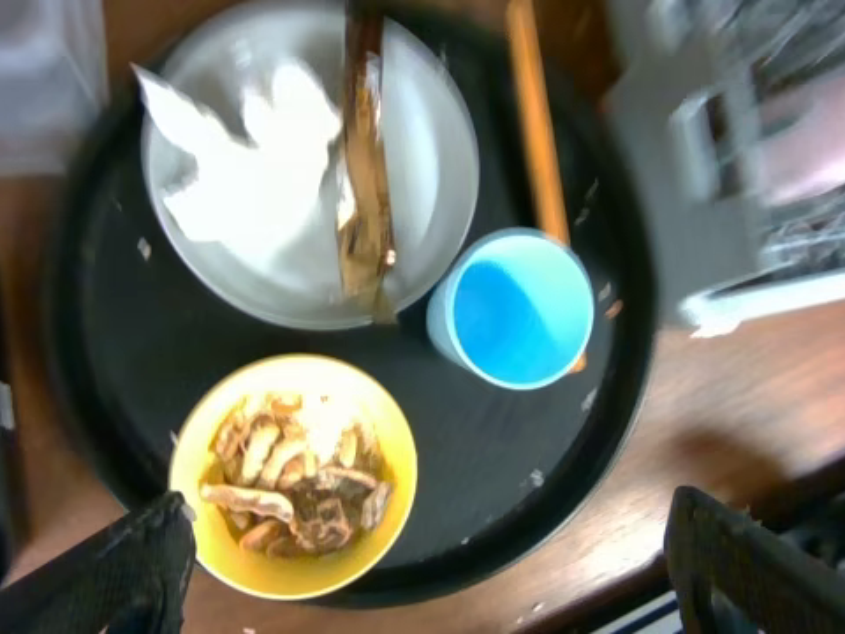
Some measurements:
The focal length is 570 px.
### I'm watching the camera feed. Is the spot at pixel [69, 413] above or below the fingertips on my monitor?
above

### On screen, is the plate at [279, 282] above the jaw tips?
yes

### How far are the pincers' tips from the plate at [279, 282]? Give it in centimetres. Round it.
around 26 centimetres

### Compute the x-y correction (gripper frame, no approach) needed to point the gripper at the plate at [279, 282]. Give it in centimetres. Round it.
left by 9 centimetres and down by 6 centimetres

